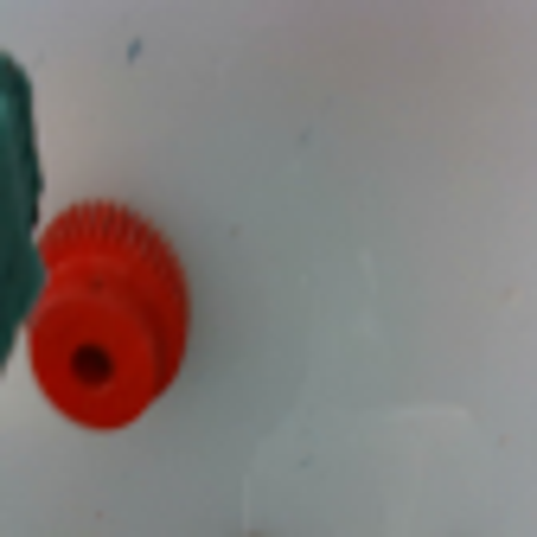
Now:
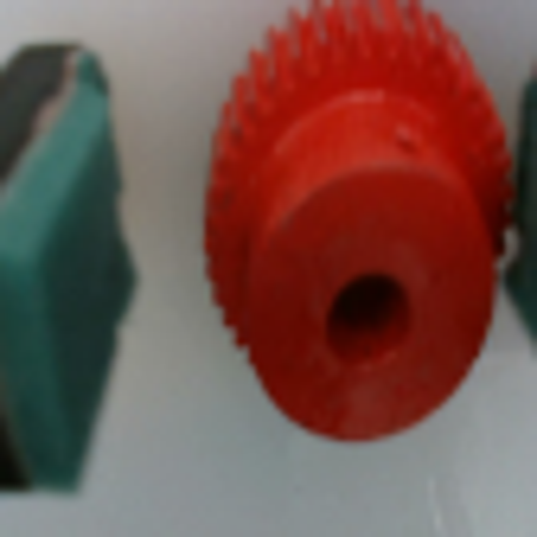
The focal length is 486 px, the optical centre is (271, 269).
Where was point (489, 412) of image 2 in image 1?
out of view
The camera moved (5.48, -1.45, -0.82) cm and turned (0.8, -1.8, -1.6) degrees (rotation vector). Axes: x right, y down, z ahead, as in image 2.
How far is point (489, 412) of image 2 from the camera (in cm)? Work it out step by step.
Match in image 1: out of view, so can't triangulate
Estimated depth ~ 30.3 cm
